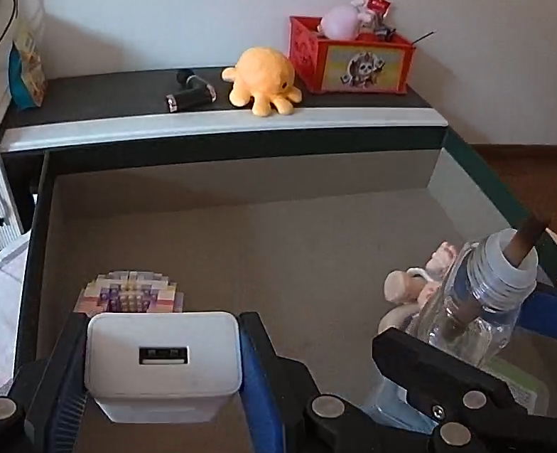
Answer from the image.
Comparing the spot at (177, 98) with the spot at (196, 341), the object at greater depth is the spot at (177, 98).
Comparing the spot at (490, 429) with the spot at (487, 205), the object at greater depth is the spot at (487, 205).
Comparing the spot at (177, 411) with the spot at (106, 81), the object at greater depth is the spot at (106, 81).
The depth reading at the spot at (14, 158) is 85.6 cm.
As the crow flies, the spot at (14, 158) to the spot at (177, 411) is 96.4 cm.
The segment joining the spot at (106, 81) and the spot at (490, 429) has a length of 121.5 cm.
